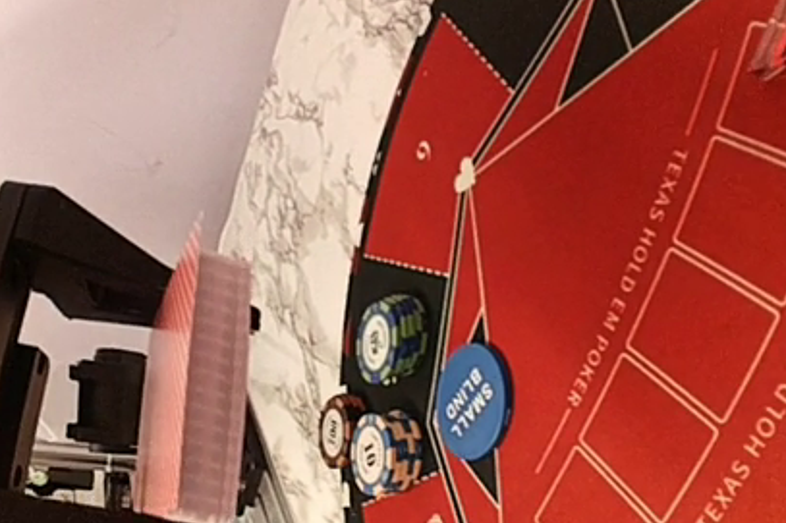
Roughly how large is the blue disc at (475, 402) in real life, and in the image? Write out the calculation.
Physical size ~ 4.9 cm
Opposite edges: (475, 342), (475, 462)
Size in the image = 462 - 342 = 120 px
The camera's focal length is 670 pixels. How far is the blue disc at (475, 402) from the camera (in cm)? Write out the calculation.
Depth = focal length * physical size / size in the image = 670 * 4.9 / 120 = 27.4 cm
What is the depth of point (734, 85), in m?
0.173
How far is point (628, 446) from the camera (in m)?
0.193
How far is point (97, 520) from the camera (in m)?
0.160
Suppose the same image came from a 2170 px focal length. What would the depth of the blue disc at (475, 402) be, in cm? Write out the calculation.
Depth = focal length * physical size / size in the image = 2170 * 4.9 / 120 = 88.6 cm
